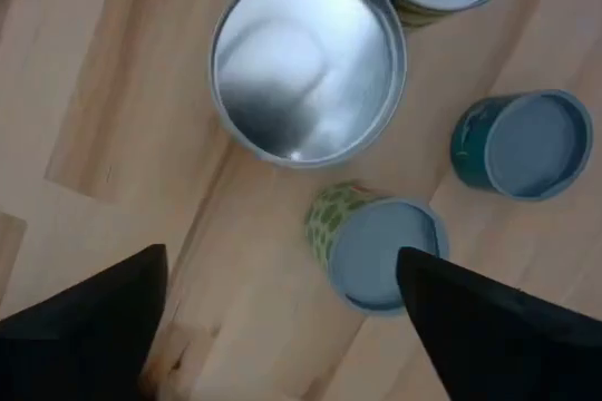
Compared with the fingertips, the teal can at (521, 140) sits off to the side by fourteen centimetres right.
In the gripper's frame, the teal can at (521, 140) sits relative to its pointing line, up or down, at two centimetres up.
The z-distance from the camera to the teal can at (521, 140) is twenty-one centimetres.
